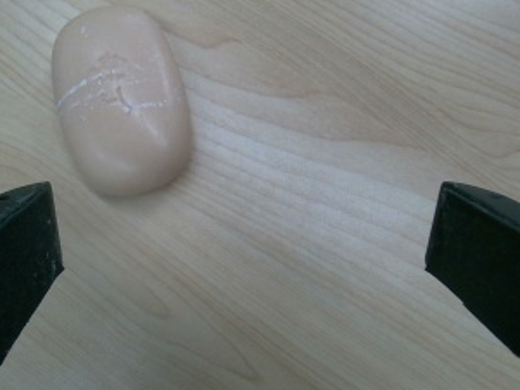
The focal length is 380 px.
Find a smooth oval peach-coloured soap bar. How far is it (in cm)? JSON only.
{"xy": [120, 100], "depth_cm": 16.0}
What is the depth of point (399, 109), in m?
0.182
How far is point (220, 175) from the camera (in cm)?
17.9
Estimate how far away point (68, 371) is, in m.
0.165
